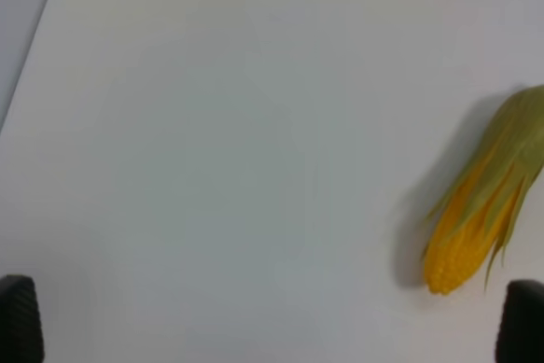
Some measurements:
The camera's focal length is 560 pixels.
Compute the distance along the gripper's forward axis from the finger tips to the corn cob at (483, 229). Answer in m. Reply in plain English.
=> In the gripper's forward direction, the gap from the tips to the corn cob at (483, 229) measures 0.24 m.
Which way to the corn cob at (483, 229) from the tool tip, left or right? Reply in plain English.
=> Relative to my fingers, the corn cob at (483, 229) is on my right.
